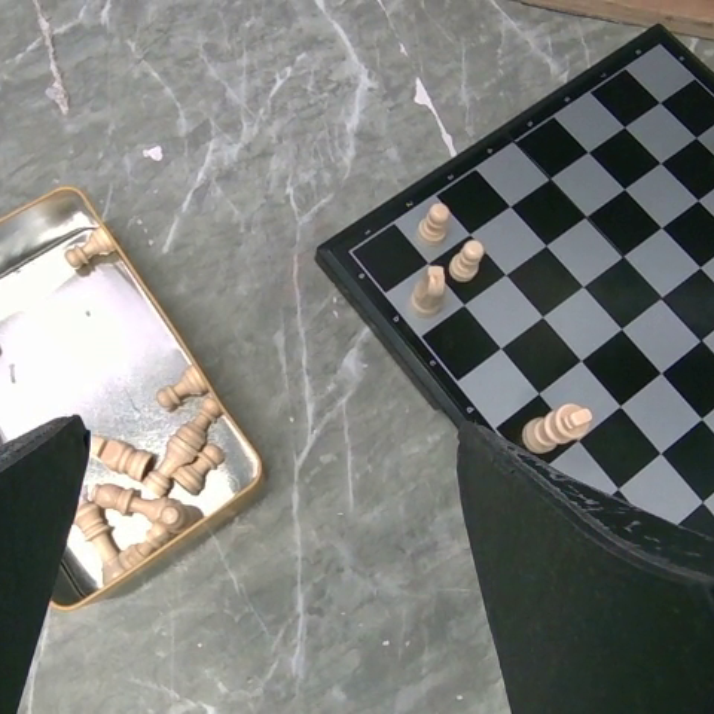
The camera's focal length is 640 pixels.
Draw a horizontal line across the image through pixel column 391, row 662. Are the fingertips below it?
no
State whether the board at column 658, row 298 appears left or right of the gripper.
right
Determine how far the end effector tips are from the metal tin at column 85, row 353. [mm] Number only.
245
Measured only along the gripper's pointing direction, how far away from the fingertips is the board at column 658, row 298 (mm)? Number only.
179
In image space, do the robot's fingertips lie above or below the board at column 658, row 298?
below
